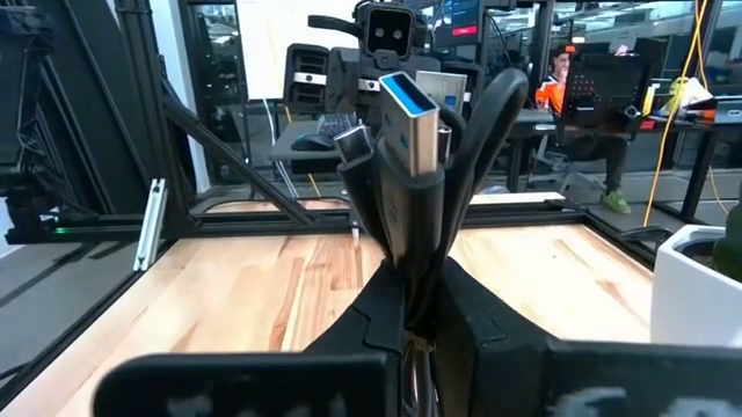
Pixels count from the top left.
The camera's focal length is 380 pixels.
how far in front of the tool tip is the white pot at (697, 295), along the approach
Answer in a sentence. The along-axis distance from the fingertips to the white pot at (697, 295) works out to 140 mm.
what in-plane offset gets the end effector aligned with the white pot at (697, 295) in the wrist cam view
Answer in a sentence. Centering the claw on the white pot at (697, 295) means moving it 225 mm right and 101 mm down.
